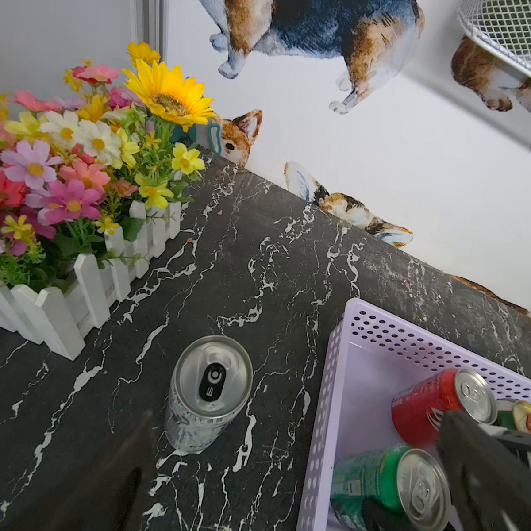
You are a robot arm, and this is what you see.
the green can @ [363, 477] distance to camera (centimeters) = 27.3
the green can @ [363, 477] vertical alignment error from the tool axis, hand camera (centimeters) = down by 20.3
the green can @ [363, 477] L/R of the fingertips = right
